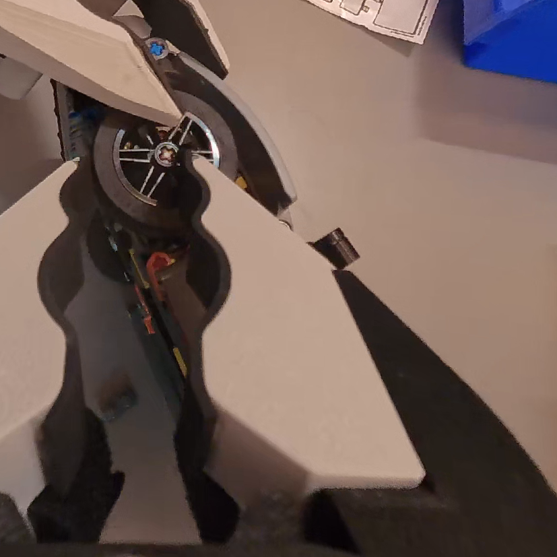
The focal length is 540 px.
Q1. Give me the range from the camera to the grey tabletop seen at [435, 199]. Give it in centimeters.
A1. around 31.7 cm

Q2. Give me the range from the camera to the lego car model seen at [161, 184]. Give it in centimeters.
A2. around 14.2 cm

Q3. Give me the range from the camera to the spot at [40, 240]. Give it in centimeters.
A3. around 9.2 cm

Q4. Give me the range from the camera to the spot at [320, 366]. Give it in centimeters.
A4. around 8.3 cm

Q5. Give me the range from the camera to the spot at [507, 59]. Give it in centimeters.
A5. around 32.6 cm

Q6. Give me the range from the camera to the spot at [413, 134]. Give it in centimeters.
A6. around 31.9 cm

